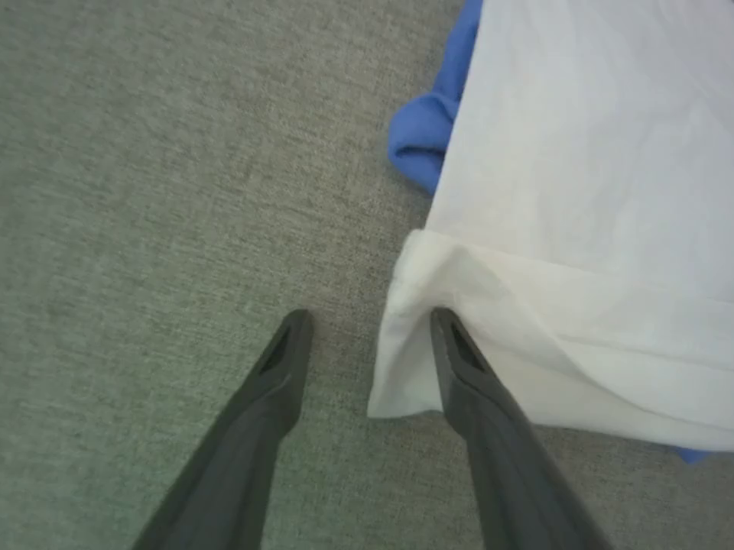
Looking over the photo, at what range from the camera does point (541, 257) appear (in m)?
0.120

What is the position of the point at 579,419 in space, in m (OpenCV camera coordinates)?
(0.070, 0.048, 0.122)

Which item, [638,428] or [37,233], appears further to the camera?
[638,428]

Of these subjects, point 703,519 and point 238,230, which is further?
point 703,519

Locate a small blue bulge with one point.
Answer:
(423, 141)

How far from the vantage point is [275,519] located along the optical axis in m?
0.100

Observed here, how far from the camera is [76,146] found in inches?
3.99

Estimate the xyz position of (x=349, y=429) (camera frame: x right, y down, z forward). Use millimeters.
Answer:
(-5, 43, 105)

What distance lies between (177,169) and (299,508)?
9.7 cm

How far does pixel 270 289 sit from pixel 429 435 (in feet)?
0.199

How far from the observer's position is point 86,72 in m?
0.103

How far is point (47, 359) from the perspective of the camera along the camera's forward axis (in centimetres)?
9.7

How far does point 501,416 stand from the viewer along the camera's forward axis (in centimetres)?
7.2

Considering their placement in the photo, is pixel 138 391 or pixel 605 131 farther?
pixel 605 131

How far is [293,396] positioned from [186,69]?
0.313ft

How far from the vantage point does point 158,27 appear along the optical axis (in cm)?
10.7

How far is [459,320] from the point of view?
10.3 centimetres

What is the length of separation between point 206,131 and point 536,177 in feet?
0.334
